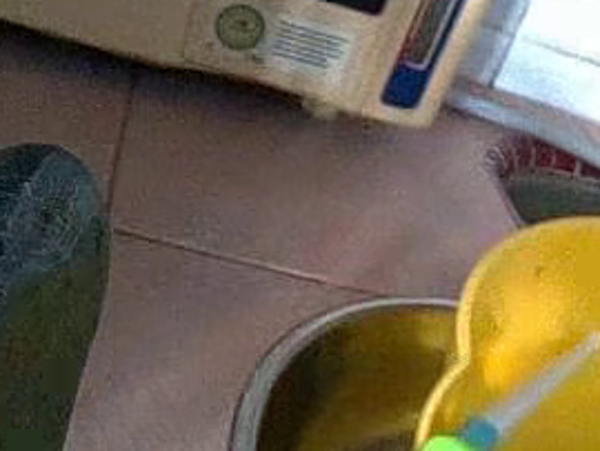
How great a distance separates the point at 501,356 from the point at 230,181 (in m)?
0.14

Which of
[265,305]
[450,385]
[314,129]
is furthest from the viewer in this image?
[314,129]

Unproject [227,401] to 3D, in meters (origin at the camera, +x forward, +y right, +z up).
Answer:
(0.247, -0.019, -0.047)

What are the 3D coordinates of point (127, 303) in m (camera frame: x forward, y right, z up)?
(0.267, -0.050, -0.022)

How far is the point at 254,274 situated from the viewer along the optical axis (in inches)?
11.90

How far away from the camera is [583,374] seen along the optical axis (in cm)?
24.5

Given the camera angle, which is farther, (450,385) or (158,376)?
(158,376)

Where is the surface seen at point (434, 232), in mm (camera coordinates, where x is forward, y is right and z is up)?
(374, 56, -3)

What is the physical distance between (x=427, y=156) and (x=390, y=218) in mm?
80

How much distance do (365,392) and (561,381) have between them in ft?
0.17

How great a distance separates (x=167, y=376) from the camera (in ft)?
0.81

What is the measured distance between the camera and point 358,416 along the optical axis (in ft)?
0.79

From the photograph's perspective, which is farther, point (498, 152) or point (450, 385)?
point (498, 152)

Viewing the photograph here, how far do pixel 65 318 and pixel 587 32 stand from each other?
53.4 cm

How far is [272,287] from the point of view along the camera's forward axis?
11.78 inches

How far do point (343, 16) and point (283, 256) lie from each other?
0.11 metres

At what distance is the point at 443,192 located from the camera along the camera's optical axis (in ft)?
1.35

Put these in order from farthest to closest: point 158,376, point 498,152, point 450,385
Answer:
point 498,152 > point 158,376 > point 450,385

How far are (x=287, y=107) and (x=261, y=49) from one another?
0.202 ft

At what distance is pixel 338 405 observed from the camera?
23.7cm

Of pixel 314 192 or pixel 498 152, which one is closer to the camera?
pixel 314 192

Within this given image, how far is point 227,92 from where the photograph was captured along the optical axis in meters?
0.41

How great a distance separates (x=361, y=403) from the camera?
9.61 inches
